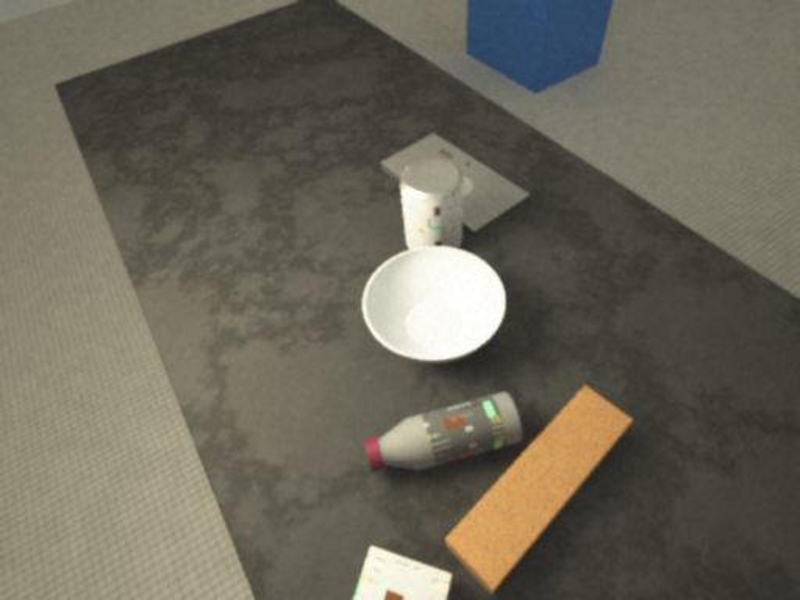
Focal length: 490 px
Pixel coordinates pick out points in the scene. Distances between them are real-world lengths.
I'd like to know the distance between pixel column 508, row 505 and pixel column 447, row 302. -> 9.7in.
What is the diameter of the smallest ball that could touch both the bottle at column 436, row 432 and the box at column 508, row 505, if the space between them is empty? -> 0.4in.
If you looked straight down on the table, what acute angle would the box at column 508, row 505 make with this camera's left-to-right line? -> 43°.
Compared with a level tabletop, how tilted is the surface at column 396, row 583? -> 0°.
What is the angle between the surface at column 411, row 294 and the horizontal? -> 35°.
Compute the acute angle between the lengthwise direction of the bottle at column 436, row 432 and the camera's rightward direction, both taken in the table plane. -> 14°.
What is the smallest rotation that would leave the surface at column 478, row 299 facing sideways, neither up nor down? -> 48°.
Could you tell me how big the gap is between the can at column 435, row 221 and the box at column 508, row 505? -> 9.4in.
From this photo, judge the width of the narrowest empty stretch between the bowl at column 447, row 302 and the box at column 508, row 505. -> 3.9in.
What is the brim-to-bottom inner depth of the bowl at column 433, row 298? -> 1.9in.
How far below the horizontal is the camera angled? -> 52°.
